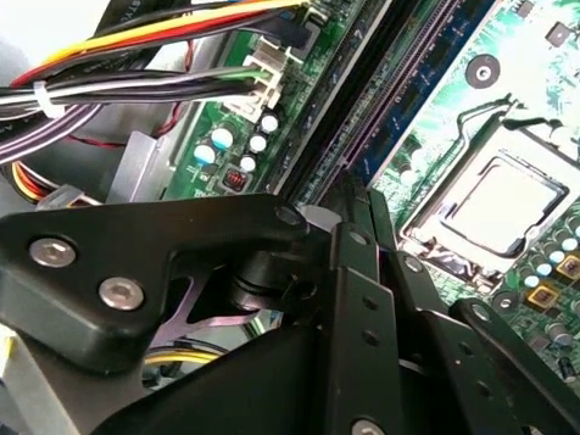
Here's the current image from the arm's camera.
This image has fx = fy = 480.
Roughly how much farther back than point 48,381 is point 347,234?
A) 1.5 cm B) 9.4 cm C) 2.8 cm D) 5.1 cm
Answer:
D) 5.1 cm
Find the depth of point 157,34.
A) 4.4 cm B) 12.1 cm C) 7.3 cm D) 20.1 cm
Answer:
B) 12.1 cm
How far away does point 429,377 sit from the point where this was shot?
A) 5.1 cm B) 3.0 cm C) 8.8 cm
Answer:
C) 8.8 cm
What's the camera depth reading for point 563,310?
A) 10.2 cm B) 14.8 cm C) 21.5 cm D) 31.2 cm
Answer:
C) 21.5 cm
